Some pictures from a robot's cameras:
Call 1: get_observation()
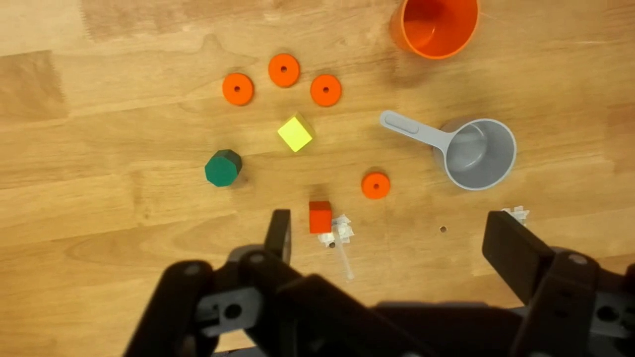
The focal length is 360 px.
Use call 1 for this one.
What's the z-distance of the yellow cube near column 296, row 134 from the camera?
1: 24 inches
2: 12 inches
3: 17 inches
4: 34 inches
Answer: 3
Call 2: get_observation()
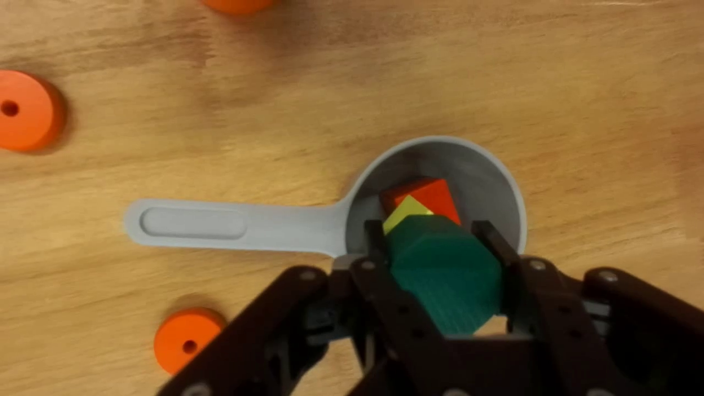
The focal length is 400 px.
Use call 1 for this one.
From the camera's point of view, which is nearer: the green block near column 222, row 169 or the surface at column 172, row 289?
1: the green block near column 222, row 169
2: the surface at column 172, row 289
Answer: 2
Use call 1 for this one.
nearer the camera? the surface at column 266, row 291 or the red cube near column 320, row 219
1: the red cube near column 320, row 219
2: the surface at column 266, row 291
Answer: 2
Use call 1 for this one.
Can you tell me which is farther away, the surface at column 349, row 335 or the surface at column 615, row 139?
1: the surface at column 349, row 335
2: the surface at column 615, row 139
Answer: 2
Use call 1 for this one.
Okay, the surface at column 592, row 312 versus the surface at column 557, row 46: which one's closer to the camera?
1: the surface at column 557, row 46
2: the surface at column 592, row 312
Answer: 2
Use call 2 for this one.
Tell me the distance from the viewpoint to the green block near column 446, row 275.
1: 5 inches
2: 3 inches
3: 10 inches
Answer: 1
